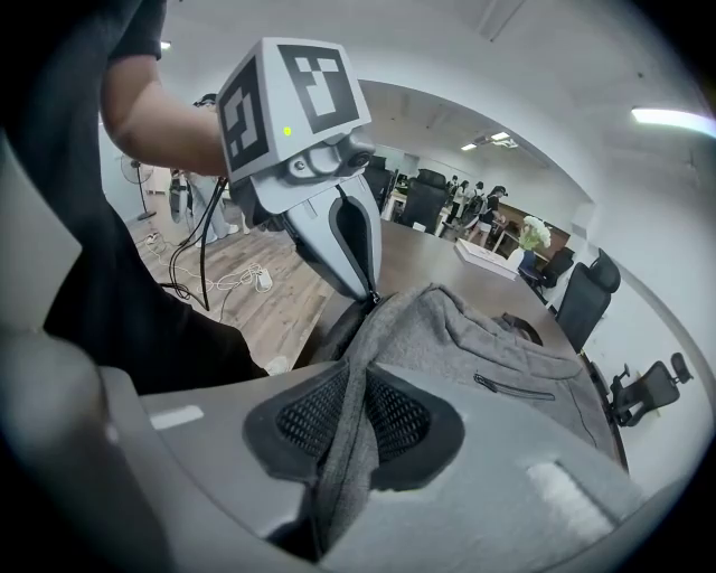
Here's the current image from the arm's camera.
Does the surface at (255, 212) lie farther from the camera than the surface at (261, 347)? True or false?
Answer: false
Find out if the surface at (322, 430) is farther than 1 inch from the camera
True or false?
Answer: true
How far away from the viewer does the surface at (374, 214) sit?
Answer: 6.1 inches
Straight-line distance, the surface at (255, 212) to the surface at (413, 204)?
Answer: 79.6 inches
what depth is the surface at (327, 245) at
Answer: 4.8 inches
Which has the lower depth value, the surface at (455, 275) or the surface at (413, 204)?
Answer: the surface at (455, 275)
